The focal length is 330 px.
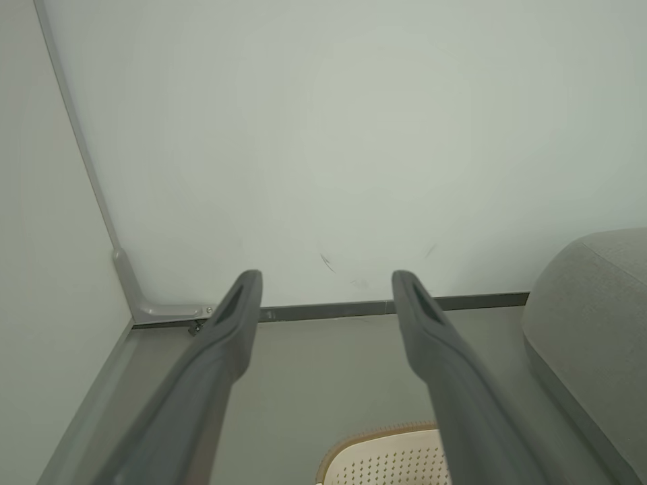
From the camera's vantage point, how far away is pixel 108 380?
0.735m

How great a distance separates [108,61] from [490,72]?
750 mm

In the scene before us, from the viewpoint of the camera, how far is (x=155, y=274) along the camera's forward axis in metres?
0.826

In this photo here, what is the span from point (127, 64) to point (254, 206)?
0.367m

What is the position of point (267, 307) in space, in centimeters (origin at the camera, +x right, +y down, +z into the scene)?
(-15.0, 17.5, 89.1)

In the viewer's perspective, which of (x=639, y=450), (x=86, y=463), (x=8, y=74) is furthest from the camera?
(x=86, y=463)

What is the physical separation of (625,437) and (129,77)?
1022mm

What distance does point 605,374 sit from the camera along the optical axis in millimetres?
476

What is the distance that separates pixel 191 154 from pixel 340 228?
1.206ft

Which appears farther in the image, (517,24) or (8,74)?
(517,24)

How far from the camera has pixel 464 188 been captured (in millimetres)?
766

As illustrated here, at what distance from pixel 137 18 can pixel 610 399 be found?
1.009 metres

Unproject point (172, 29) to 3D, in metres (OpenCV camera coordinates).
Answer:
(-0.279, -0.394, 0.594)

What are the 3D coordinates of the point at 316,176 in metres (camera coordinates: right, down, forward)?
(-0.016, -0.146, 0.738)

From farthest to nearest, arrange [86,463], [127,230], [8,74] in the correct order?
1. [127,230]
2. [86,463]
3. [8,74]

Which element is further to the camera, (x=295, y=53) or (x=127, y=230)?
(x=127, y=230)

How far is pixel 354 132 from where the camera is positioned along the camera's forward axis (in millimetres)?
696

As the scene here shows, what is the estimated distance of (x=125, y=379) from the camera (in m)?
0.744

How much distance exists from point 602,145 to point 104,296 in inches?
45.99

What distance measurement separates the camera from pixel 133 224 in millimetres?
765

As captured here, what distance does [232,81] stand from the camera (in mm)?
642

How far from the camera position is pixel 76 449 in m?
0.600

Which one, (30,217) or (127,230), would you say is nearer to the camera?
(30,217)
